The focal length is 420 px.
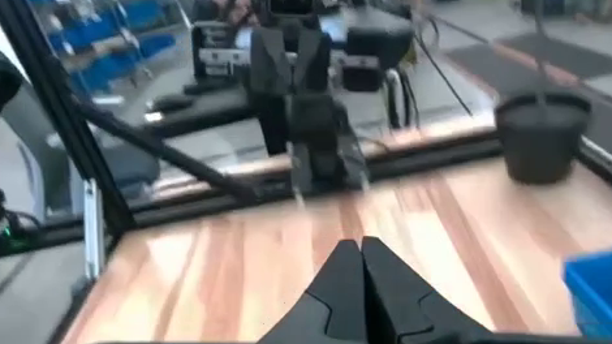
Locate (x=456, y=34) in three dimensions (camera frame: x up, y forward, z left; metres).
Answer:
(1.329, 4.123, -1.460)

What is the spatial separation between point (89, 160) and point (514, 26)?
13.983 ft

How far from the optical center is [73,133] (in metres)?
0.629

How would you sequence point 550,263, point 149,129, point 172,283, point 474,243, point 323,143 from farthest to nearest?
point 149,129 > point 323,143 > point 172,283 > point 474,243 > point 550,263

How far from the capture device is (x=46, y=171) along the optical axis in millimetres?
1652

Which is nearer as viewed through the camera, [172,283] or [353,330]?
[353,330]

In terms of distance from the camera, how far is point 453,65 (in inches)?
136.02

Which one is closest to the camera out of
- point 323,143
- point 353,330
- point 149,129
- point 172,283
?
point 353,330

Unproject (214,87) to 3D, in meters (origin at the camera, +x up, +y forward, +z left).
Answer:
(0.240, 1.227, 0.263)

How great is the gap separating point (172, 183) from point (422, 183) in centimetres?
46.6

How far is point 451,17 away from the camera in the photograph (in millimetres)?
4694

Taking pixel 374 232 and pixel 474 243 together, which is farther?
pixel 374 232

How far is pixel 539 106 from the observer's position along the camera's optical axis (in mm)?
578

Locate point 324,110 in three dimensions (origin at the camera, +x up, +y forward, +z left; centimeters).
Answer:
(9.0, 62.7, -2.8)

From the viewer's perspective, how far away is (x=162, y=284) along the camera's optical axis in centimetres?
57.4

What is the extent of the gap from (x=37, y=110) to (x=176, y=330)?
1627mm

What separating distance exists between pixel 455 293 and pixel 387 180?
0.278 m

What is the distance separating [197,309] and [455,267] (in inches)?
12.36

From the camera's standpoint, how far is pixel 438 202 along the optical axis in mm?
609

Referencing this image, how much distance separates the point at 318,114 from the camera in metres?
0.629

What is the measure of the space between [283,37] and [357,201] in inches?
13.38

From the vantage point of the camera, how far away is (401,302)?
0.071m

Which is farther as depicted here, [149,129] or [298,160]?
[149,129]
